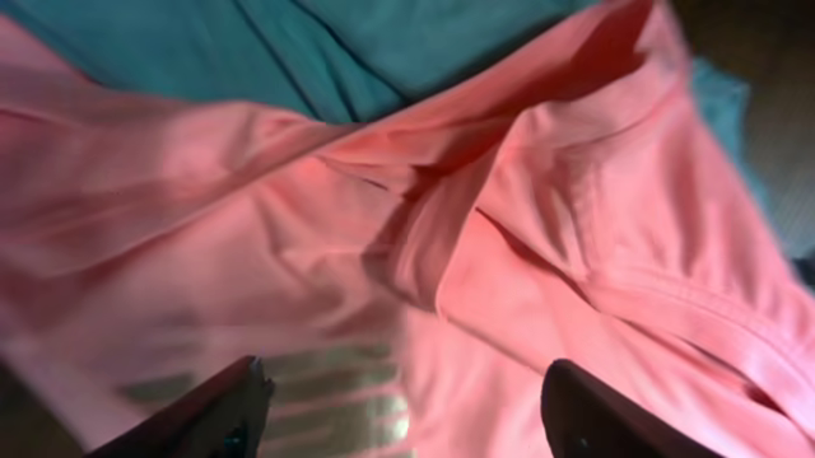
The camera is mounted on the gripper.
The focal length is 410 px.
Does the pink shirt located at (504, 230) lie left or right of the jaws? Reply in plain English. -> To line up with the pink shirt located at (504, 230), the gripper must shift right.
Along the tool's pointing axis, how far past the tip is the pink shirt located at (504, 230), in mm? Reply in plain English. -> The gripper's remaining advance to be level with the pink shirt located at (504, 230) is 57 millimeters.
